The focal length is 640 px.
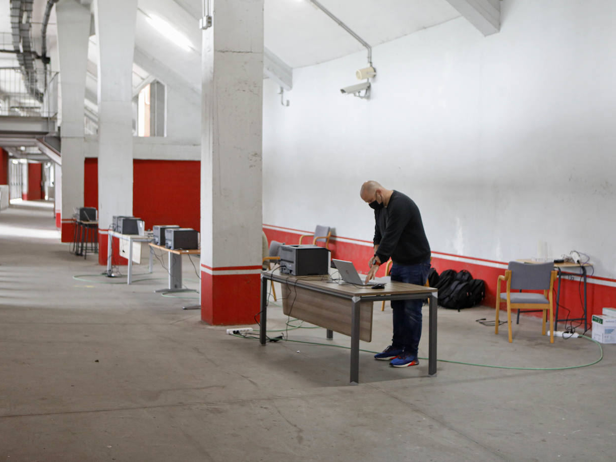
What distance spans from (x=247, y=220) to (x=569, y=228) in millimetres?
3759

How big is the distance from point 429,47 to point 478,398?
21.3ft

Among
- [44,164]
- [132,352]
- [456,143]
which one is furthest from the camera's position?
[44,164]

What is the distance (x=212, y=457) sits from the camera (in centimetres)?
361

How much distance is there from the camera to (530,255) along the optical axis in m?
8.06

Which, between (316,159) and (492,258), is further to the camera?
(316,159)

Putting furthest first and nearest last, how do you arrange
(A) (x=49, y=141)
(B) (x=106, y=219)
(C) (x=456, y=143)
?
(A) (x=49, y=141), (B) (x=106, y=219), (C) (x=456, y=143)

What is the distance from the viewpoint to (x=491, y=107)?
8654 millimetres

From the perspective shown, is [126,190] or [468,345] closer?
[468,345]

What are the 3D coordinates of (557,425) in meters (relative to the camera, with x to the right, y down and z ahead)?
(1.65, 1.29, 4.25)

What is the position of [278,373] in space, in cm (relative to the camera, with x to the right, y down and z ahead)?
(-25, 120, 538)

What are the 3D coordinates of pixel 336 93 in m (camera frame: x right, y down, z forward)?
(0.56, -2.67, 12.43)

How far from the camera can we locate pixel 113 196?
1280 cm

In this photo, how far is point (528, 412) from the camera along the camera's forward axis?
4506 millimetres

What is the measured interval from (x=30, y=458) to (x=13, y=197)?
158 feet

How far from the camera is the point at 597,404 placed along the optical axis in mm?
4724

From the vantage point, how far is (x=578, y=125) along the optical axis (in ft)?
24.2

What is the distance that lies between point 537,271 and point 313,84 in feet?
25.4

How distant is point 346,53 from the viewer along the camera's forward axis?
11986 millimetres

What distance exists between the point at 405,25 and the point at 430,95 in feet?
4.04

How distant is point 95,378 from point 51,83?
1399cm

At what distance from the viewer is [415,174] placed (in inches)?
398

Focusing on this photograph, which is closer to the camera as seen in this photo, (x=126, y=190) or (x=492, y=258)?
(x=492, y=258)
